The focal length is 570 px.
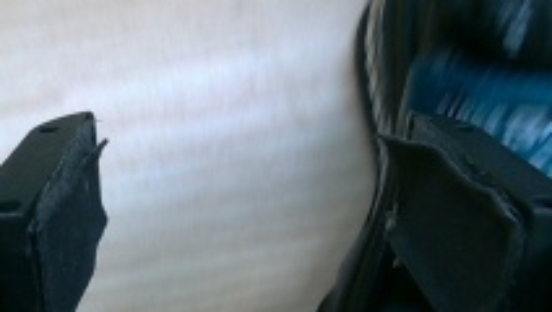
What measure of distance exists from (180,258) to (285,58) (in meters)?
0.07

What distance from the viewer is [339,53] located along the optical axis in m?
0.19

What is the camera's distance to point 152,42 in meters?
0.18

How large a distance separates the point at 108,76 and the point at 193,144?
0.115 feet

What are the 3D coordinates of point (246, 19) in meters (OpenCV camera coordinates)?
(-0.011, -0.046, 0.190)

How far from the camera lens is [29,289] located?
0.07 m

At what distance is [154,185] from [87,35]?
0.06 meters

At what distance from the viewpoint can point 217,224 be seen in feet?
0.53

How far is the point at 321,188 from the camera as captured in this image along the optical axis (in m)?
0.17

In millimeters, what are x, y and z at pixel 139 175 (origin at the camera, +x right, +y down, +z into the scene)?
(-40, 6, 161)

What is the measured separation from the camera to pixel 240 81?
0.592 feet

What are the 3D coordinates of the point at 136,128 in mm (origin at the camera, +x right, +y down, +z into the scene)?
(-42, -8, 167)

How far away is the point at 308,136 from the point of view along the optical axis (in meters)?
0.18

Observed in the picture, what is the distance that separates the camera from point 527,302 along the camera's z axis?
0.08 m

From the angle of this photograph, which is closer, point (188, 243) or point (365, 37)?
point (188, 243)

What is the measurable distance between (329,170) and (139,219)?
59 millimetres

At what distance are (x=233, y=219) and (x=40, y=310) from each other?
9.1 cm

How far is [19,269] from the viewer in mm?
70

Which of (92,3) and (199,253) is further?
(92,3)

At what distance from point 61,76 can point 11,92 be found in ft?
0.05
